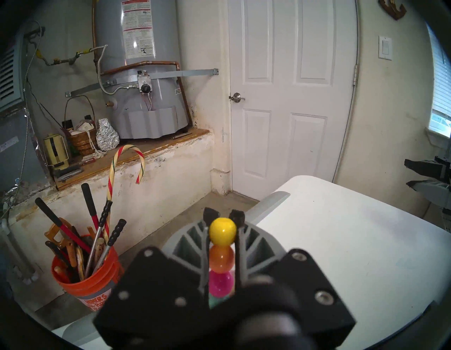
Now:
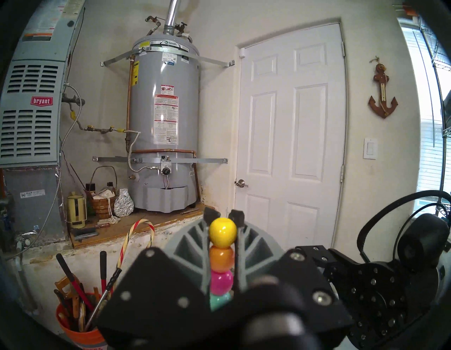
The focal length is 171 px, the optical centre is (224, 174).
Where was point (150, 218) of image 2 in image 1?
[138, 145]
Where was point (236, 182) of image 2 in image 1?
[231, 97]
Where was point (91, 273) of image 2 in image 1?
[82, 214]
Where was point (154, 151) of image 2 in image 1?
[128, 68]
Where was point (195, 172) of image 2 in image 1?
[182, 90]
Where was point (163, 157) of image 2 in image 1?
[139, 72]
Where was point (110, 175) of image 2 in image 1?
[85, 108]
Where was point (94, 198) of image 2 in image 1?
[72, 133]
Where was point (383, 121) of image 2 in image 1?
[396, 22]
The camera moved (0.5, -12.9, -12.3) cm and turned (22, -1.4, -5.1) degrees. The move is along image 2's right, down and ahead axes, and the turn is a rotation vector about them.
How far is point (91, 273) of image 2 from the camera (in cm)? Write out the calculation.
Same point in image 1: (82, 214)
Lens distortion: too large to triangulate
Estimated depth: about 82.3 cm
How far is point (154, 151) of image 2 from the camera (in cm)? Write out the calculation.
Same point in image 1: (128, 68)
Lens distortion: too large to triangulate
Estimated depth: about 127.2 cm
